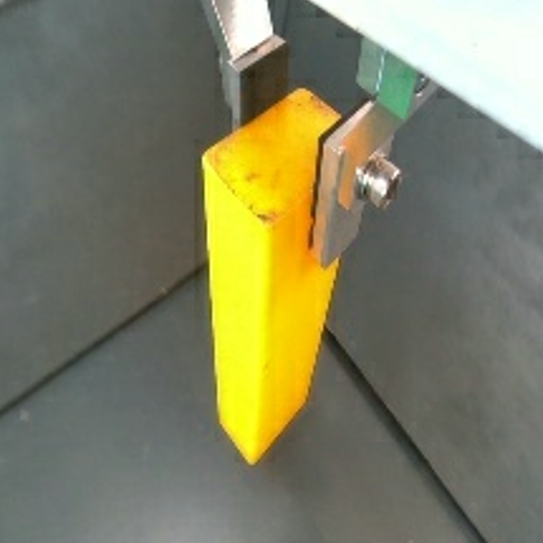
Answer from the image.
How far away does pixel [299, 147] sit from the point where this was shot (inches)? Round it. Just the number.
6

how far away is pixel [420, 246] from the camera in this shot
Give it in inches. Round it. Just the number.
13

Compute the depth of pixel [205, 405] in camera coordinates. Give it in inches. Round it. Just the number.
13

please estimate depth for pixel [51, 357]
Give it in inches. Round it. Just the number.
13

